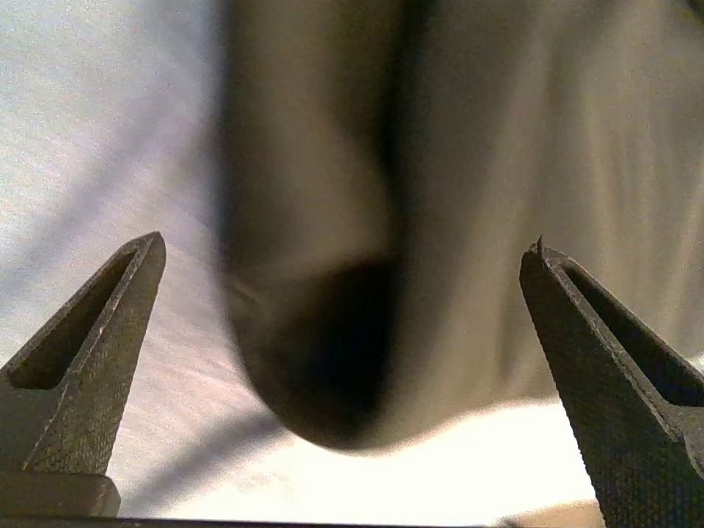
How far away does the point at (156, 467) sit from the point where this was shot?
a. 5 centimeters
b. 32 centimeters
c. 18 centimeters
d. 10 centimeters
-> c. 18 centimeters
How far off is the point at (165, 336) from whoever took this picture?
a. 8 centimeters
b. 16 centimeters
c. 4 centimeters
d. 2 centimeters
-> b. 16 centimeters
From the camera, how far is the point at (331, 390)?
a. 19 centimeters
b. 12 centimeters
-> a. 19 centimeters
